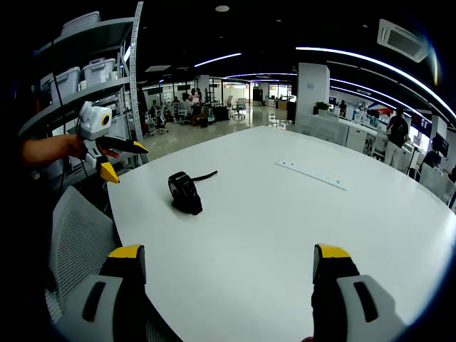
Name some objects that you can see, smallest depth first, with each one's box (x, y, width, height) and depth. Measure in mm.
1. black tape measure: [168, 171, 49, 44]; 331 mm
2. white ruler strip: [276, 160, 71, 30]; 450 mm
3. white office chair: [314, 118, 34, 28]; 892 mm
4. white office chair: [298, 115, 18, 21]; 1013 mm
5. green potted plant: [313, 102, 16, 13]; 2792 mm
6. white office chair: [146, 111, 13, 25]; 4046 mm
7. white office chair: [157, 107, 12, 27]; 4311 mm
8. white office chair: [177, 103, 15, 22]; 4749 mm
9. white office chair: [232, 98, 15, 20]; 5412 mm

